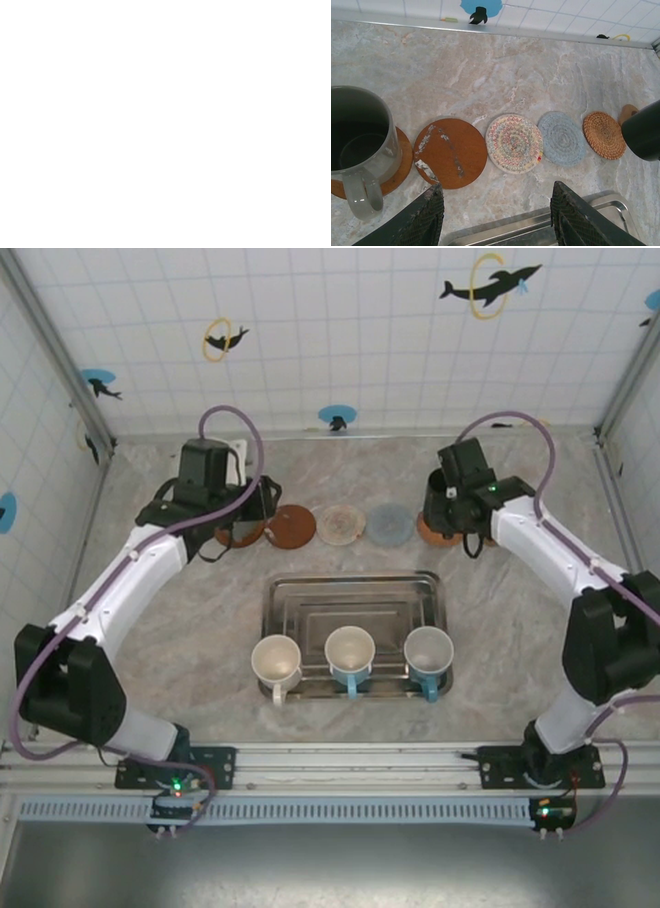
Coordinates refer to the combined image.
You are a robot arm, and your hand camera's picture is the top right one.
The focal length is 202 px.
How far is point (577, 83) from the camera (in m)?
0.463
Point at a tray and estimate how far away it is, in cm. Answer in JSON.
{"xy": [536, 225], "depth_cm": 30.3}
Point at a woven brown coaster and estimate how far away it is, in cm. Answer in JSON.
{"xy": [604, 134], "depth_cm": 42.0}
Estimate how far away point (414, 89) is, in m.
0.336
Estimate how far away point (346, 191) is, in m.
0.163
